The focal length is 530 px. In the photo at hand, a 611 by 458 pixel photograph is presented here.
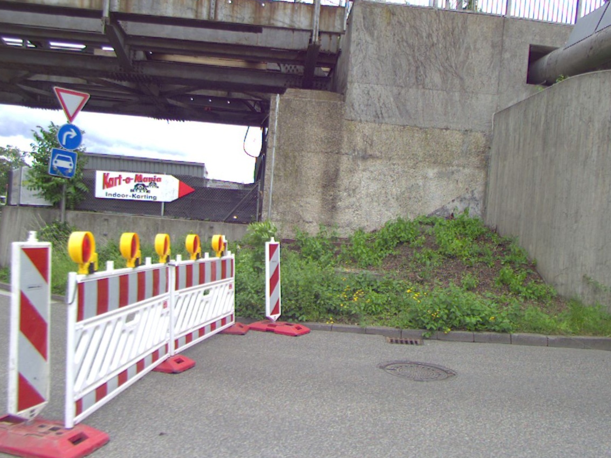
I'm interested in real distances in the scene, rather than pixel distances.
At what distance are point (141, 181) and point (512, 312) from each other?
8.74 m

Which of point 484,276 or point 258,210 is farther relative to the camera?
point 258,210

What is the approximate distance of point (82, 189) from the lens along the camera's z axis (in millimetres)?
12569

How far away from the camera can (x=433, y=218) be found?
12.2 m

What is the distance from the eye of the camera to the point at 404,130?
13.0 m

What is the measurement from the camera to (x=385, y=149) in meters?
13.0

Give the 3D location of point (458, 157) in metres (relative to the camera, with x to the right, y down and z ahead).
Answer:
(3.68, -1.68, 13.15)

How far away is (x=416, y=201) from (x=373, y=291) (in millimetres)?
4904

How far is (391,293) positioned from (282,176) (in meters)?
5.17

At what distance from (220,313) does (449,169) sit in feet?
26.1

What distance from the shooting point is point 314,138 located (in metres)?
12.8

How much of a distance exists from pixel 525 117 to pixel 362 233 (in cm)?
410

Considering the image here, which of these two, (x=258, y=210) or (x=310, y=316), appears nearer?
(x=310, y=316)

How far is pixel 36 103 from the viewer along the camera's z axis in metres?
20.2

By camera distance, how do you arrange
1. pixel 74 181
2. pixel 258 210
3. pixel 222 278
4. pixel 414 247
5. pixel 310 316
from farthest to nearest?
pixel 258 210
pixel 74 181
pixel 414 247
pixel 310 316
pixel 222 278

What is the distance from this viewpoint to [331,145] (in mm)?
12891

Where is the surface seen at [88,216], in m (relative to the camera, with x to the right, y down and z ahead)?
(-5.20, -0.28, 12.43)

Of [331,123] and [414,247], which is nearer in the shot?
[414,247]

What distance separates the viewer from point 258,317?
803 cm

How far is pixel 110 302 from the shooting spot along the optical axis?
159 inches

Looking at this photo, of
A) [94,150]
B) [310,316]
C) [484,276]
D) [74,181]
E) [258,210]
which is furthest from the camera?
[94,150]

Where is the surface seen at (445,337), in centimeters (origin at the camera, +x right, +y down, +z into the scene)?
(198, 148, 765)

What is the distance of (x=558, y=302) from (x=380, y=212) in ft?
15.4
